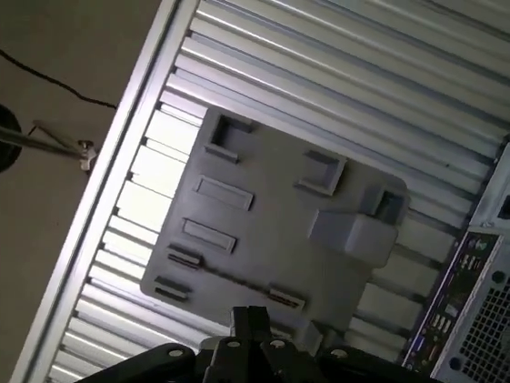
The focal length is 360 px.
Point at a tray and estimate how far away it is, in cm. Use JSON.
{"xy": [284, 228], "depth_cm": 36.4}
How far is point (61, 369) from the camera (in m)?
0.385
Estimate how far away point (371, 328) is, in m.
0.376
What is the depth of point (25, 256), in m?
1.158
